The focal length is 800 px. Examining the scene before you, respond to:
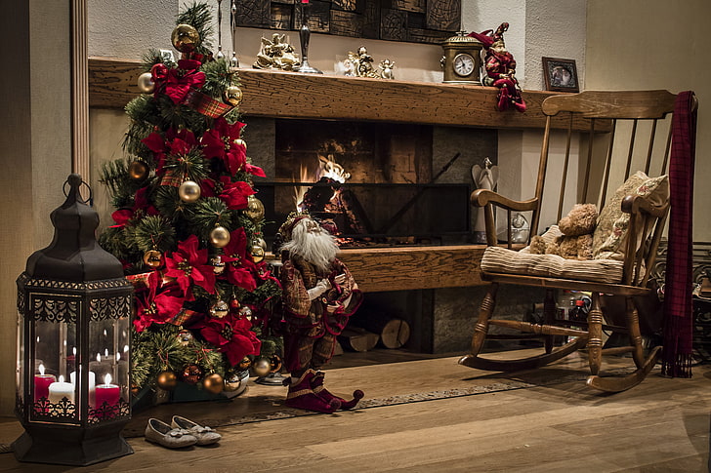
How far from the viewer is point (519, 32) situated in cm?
383

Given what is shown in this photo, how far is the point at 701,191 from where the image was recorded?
3.79 metres

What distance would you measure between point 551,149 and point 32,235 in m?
2.44

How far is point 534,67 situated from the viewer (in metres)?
3.88

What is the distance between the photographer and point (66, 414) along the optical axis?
205 cm

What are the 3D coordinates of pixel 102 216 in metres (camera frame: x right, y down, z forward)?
(-0.92, -0.07, 2.91)

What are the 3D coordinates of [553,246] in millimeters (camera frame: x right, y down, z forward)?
(797, 39, 3236)

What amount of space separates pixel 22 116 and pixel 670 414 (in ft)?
7.39

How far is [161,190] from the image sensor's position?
2539mm

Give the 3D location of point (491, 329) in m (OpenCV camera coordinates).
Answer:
(0.64, 0.44, 3.77)

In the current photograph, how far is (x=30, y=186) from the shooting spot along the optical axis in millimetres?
2469

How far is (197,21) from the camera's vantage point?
2.60m

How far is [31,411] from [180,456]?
400 mm

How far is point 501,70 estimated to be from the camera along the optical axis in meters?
3.67

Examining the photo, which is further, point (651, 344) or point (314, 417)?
point (651, 344)

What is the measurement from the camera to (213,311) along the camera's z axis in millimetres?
2539

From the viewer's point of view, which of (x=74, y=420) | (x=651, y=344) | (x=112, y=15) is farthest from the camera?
(x=651, y=344)

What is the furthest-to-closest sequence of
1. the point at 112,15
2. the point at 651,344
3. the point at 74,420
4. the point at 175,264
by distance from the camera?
the point at 651,344 > the point at 112,15 > the point at 175,264 > the point at 74,420

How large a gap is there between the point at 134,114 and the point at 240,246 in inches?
21.8

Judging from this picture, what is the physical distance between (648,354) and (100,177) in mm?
2373

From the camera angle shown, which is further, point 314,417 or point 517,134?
point 517,134

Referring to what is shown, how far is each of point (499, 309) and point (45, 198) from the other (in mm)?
2103

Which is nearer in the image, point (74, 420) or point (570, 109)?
point (74, 420)
